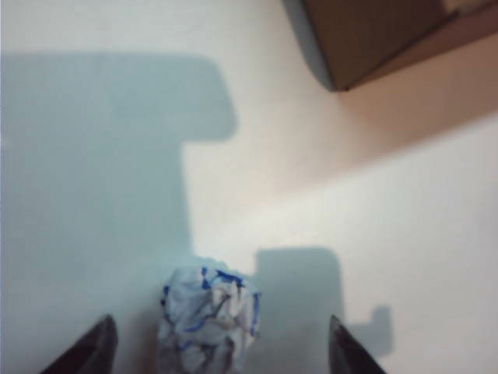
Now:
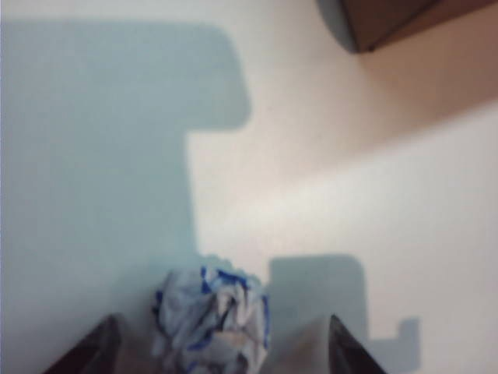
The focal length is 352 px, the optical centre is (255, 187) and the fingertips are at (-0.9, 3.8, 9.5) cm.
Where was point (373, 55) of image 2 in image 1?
[348, 94]
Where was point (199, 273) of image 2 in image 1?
[200, 272]
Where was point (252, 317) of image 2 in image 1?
[243, 309]
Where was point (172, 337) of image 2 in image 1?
[175, 324]
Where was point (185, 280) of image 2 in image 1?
[188, 276]
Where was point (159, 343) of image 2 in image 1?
[165, 329]
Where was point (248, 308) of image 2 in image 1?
[240, 302]
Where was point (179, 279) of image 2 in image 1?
[183, 275]
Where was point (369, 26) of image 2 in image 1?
[345, 69]
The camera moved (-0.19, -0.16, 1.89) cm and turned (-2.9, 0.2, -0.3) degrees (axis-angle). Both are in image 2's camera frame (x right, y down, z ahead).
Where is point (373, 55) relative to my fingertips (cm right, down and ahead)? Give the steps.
In image 1: (348, 94)
Lens distortion: small
Without the rotation = (348, 94) rotated by (2.9, -0.2, 0.3) degrees = (349, 75)
Parallax in x = 349 - 373 = -24 px
Pixels from centre = 349 - 255 = 94 px
Depth = (focal length * move right - pixels from centre * move ahead) / parallax = (352 * (-0.19) - 94 * 1.89) / (-24) = (-66.88 - 177.66) / (-24) = -244.54 / (-24) = 10.2 cm
Right of the camera = (x - centre x) * depth / focal length = (373 - 255) * 10.2 / 352 = 3.4 cm
Down from the camera = (y - centre y) * depth / focal length = (55 - 187) * 10.2 / 352 = -3.8 cm
From the fingertips = (right, down, depth) - fingertips = (3.4, -3.8, 10.2) - (-0.9, 3.8, 9.5) = (4.3, -7.6, 0.7) cm
Between the fingers? no
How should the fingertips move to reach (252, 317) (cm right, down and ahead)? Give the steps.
In image 1: (243, 309)
Lens distortion: small
Without the rotation = (243, 309) rotated by (2.9, -0.2, 0.3) degrees = (241, 289)
Parallax in y = 289 - 317 = -28 px
Pixels from centre = 289 - 187 = 102 px
Depth = (focal length * move down - pixels from centre * move ahead) / parallax = (352 * (-0.16) - 102 * 1.89) / (-28) = (-56.32 - 192.78) / (-28) = -249.1 / (-28) = 8.9 cm
Right of the camera = (x - centre x) * depth / focal length = (252 - 255) * 8.9 / 352 = -0.1 cm
Down from the camera = (y - centre y) * depth / focal length = (317 - 187) * 8.9 / 352 = 3.3 cm
From the fingertips = (right, down, depth) - fingertips = (-0.1, 3.3, 8.9) - (-0.9, 3.8, 9.5) = (0.8, -0.5, -0.6) cm
Between the fingers? yes
